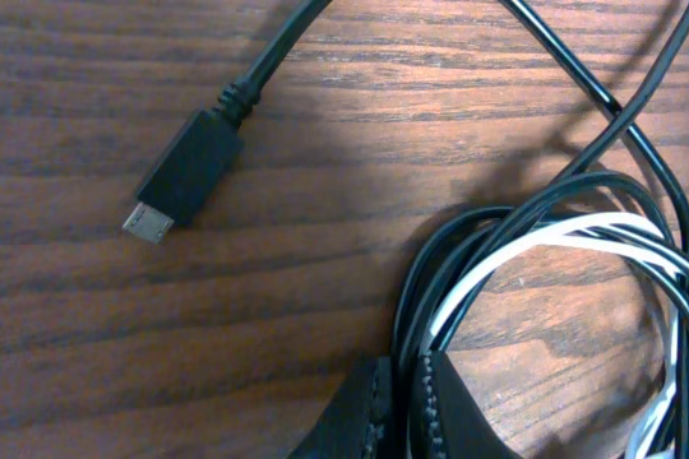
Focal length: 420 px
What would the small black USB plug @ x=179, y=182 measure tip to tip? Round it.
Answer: 3 cm.
